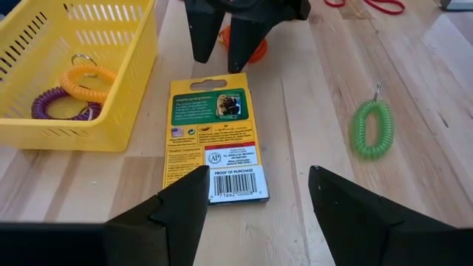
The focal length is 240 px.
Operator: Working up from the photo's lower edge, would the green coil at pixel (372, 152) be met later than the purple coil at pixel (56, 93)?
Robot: no
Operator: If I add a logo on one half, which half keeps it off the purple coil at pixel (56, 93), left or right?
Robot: right
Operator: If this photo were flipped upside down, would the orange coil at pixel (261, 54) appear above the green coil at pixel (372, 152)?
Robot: no
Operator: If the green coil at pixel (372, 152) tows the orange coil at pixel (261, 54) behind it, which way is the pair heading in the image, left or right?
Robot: right
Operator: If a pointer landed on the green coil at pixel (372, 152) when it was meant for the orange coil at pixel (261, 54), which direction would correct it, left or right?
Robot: left
